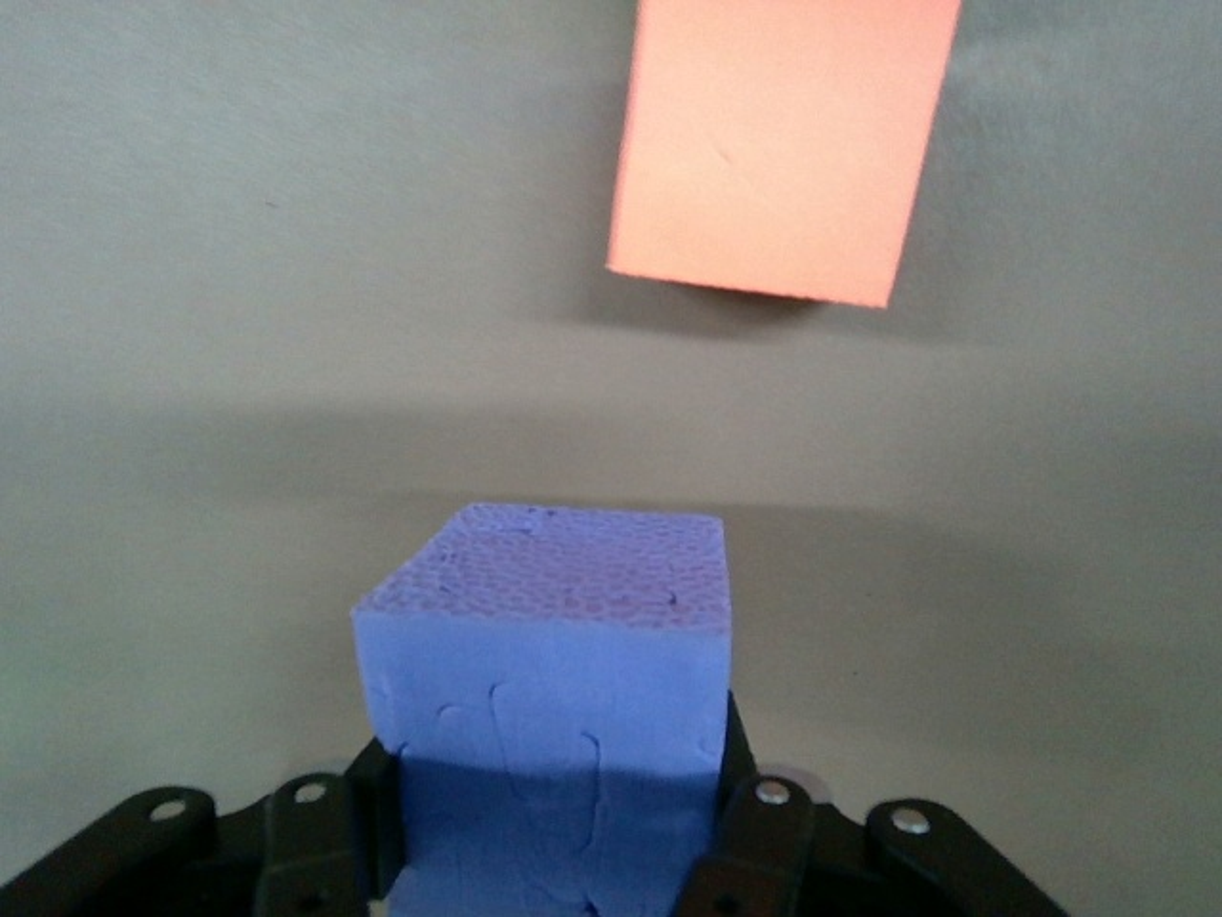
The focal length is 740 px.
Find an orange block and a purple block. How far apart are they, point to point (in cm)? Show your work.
Orange block: pixel (783, 113), depth ≈ 14.5 cm
Purple block: pixel (545, 650), depth ≈ 11.2 cm
Difference in the image plane ≈ 10.7 cm
Depth difference = 14.5 - 11.2 = 3.3 cm
Total distance = √(difference in the image plane² + depth difference²) = √(10.7² + 3.3²) = 11.2 cm
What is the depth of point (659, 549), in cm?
14.6
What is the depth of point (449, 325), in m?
0.224
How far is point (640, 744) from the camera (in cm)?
11.5
